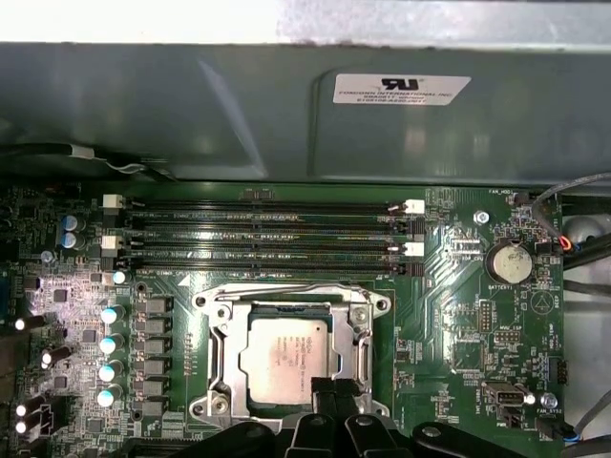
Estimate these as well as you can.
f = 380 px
I'd like the distance from the camera to the cpu seen at (x=286, y=351).
I'd estimate 7.4 in.
Check: the point at (x=236, y=103) nearer than 5 in to camera?
yep
Depth of the point at (x=84, y=425) from the viewer?
It's about 7.7 in away.
What's the camera's distance to the point at (x=197, y=289)?
It's about 7.8 in away.
Compute the depth of the point at (x=450, y=291) in camera coordinates.
Approximately 7.8 in.
distance from camera to the point at (x=504, y=371)?
It's about 7.7 in away.
